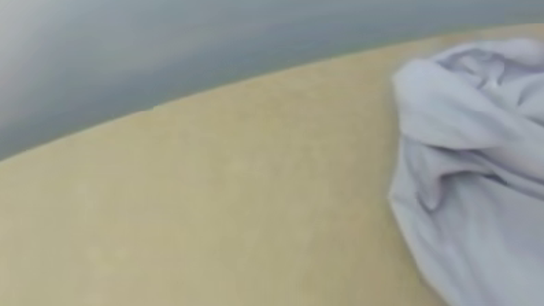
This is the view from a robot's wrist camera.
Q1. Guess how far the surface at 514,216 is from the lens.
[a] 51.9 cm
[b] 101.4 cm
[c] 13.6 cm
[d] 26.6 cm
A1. d

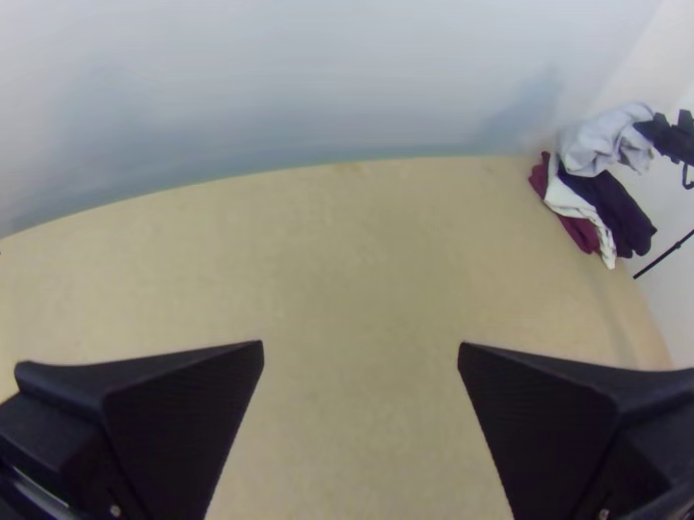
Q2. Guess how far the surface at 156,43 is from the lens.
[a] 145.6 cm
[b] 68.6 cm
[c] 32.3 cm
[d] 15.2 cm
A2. c

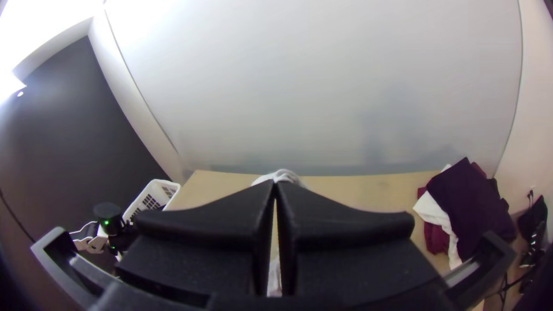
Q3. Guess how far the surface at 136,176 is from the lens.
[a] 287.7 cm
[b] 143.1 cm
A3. b

